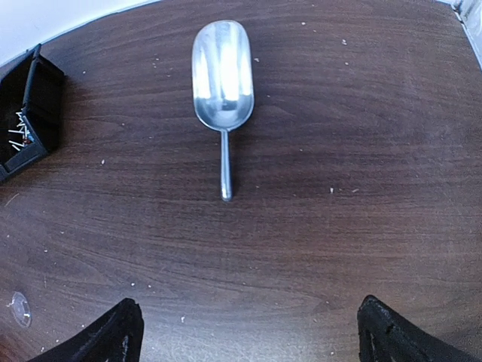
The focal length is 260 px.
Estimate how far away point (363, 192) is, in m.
0.229
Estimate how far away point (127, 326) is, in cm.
8.1
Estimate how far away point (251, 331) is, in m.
0.216
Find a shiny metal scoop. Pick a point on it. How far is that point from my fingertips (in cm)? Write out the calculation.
Where the fingertips would meet: at (248, 316), depth ≈ 9.2 cm
Shiny metal scoop: at (221, 54), depth ≈ 22.1 cm
Forward = object depth − fingertip depth = 22.1 − 9.2 = 12.9 cm
Right of the fingertips ≈ -2.3 cm
Down from the fingertips ≈ -17.1 cm
Straight-line distance = √(forward² + right² + down²) = √(12.9² + (-2.3)² + (-17.1)²) = 21.5 cm
